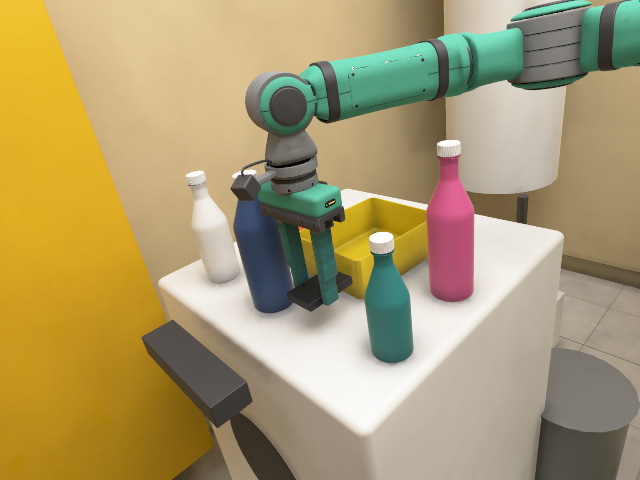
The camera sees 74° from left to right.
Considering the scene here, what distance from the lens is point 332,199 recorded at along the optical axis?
0.53 m

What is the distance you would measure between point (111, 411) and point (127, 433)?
0.294 feet

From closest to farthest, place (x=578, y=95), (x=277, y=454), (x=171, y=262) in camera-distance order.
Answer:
1. (x=277, y=454)
2. (x=171, y=262)
3. (x=578, y=95)

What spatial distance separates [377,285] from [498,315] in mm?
270

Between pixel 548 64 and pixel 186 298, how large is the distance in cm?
70.5

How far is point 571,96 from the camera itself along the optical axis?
1837 millimetres

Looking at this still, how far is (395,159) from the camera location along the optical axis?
1.96 metres

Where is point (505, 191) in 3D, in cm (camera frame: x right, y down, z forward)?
(72.7, -19.0, 165.1)

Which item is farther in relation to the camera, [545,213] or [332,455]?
[545,213]

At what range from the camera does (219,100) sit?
4.281 ft

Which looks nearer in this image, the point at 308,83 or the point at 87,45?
the point at 308,83

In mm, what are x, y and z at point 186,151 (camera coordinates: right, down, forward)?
(-403, -267, 1271)

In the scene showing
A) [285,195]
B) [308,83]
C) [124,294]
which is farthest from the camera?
[124,294]

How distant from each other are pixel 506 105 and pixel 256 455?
138.1 centimetres

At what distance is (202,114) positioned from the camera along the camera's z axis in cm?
127.8

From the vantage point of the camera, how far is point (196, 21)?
1202mm

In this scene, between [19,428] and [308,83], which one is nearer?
[308,83]

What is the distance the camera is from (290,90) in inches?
18.93

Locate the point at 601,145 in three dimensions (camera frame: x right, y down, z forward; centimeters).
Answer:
(122.2, -41.0, 183.0)

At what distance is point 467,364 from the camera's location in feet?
2.10

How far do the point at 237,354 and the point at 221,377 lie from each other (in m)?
0.10

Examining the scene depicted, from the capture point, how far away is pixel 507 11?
4.530ft

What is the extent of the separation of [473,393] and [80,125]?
2.968ft
